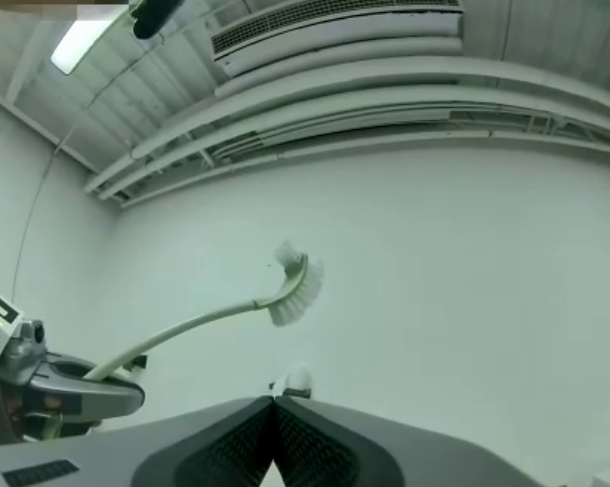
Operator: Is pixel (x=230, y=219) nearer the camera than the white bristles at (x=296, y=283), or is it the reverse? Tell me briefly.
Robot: The white bristles at (x=296, y=283).
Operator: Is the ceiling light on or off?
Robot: The ceiling light is on.
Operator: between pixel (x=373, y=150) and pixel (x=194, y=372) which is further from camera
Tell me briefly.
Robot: Farther: pixel (x=373, y=150)
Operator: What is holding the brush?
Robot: a grey robot gripper on the left
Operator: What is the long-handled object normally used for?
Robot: It is a brush normally used for scrubbing, such as cleaning a toilet.
